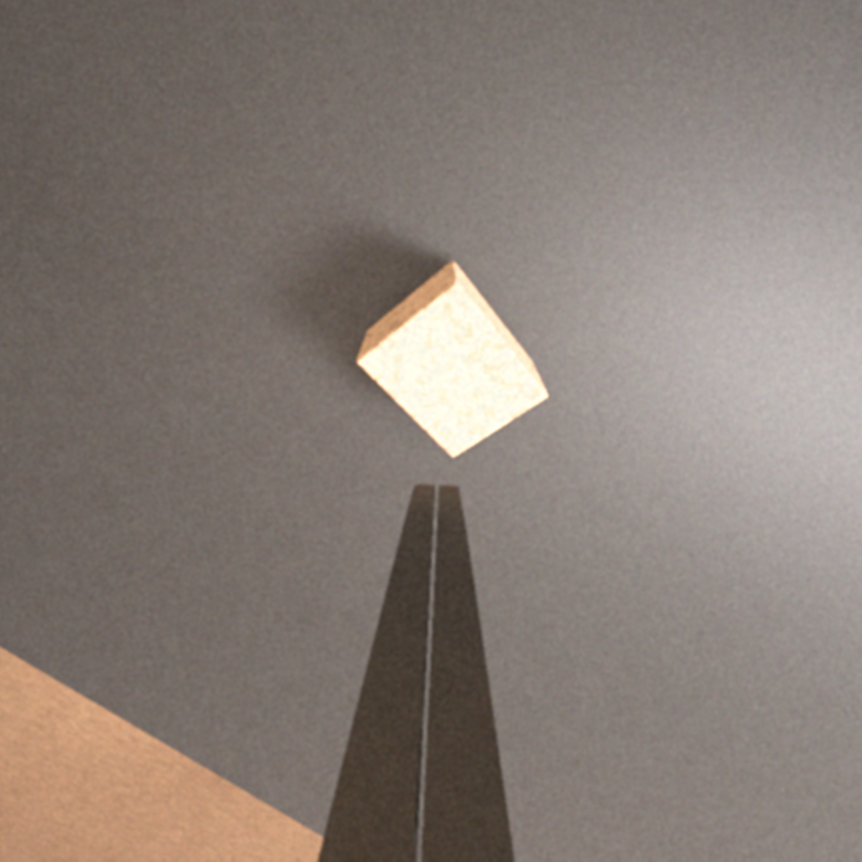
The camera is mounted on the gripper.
| Cam-frame fingertip up/down to face pixel (181, 511) | Down. |
| gripper move toward the box at (451, 362) | Right 0 cm, up 1 cm, forward 7 cm. |
| pixel (89, 206) distance (gripper tips) | 19 cm. |
